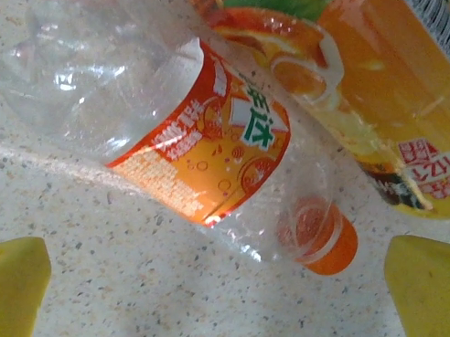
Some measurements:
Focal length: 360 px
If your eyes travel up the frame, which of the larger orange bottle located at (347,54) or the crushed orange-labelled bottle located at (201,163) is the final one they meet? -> the larger orange bottle
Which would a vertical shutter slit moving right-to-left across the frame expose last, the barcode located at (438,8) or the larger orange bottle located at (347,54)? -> the larger orange bottle
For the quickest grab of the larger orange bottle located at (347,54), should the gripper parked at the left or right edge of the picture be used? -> right
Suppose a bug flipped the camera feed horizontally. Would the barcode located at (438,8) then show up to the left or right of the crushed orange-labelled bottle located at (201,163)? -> left
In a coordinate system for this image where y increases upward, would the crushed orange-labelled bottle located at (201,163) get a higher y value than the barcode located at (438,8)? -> no
